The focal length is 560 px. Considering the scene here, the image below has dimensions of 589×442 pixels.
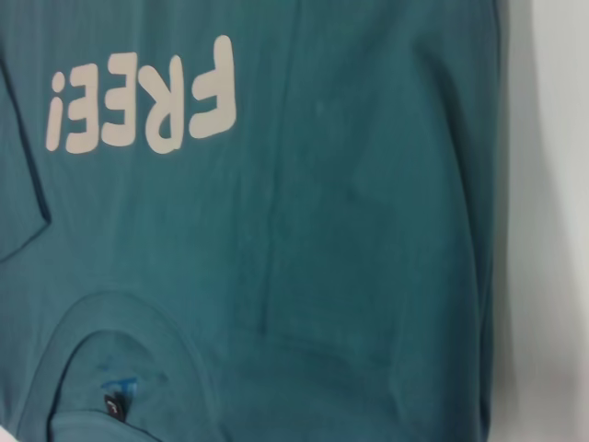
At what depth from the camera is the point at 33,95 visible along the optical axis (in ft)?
1.280

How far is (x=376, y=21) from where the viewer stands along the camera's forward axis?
8.83 inches

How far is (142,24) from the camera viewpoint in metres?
0.318

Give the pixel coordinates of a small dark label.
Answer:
[118, 402]

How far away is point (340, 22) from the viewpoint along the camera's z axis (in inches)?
9.17

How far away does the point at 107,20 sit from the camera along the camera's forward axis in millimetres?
339

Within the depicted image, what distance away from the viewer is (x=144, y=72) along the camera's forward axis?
317 millimetres

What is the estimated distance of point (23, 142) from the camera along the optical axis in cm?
39.8

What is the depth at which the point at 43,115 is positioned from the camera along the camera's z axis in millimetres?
381
